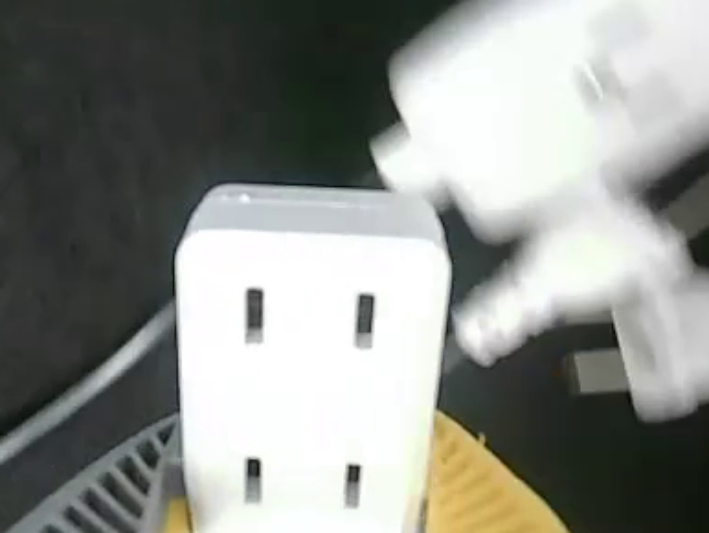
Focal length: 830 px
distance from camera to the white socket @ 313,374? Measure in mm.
103
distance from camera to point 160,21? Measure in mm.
123
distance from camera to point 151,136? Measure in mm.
132
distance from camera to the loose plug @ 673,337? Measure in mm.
151
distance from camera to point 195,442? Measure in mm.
107
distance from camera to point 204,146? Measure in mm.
134
